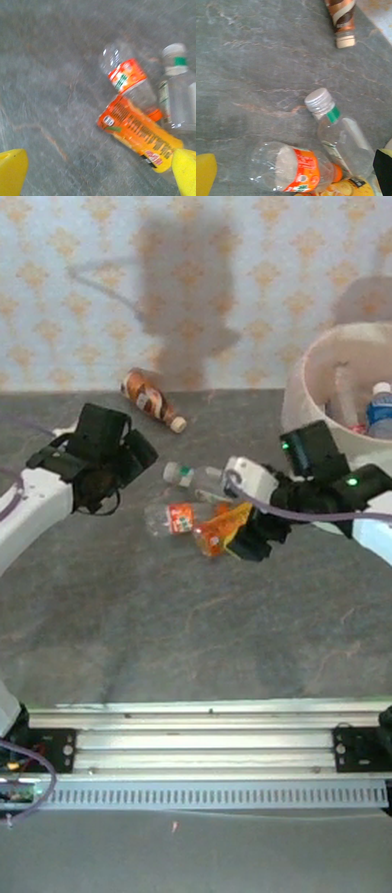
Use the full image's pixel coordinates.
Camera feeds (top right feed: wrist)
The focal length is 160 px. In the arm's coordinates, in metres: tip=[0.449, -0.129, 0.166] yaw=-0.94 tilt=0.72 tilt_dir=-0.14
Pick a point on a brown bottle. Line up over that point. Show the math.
Brown bottle: at (341, 21)
Going straight down, the gripper lands at: (239, 128)
Gap right in the image: about 0.169 m
Gap up in the image: about 0.180 m
Image right, in the arm's axes = (cos(yaw), sin(yaw)) = (cos(-0.94), sin(-0.94)) = (0.590, -0.808)
Image up, in the arm's axes = (-sin(yaw), cos(yaw)) = (0.808, 0.590)
Move = gap right * image right + gap up * image up = 0.169 * (0.590, -0.808) + 0.180 * (0.808, 0.590) = (0.245, -0.030) m
Goal = tip + move = (0.449, -0.129) + (0.245, -0.030) = (0.694, -0.159) m
Distance to move = sqrt(0.245^2 + (-0.030)^2) = 0.247 m
Lined up to begin with (within 0.02 m)? 0.247 >= 0.02, so no
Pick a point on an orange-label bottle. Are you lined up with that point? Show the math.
Orange-label bottle: at (294, 167)
Going straight down, the gripper lands at: (239, 128)
Gap right in the image: about 0.055 m
Gap up in the image: about -0.047 m
Image right, in the arm's axes = (cos(yaw), sin(yaw)) = (cos(-0.94), sin(-0.94)) = (0.590, -0.808)
Image up, in the arm's axes = (-sin(yaw), cos(yaw)) = (0.808, 0.590)
Move = gap right * image right + gap up * image up = 0.055 * (0.590, -0.808) + (-0.047) * (0.808, 0.590) = (-0.006, -0.072) m
Goal = tip + move = (0.449, -0.129) + (-0.006, -0.072) = (0.443, -0.201) m
Distance to move = sqrt((-0.006)^2 + (-0.072)^2) = 0.072 m
Lined up (within 0.02 m)? 0.072 >= 0.02, so no
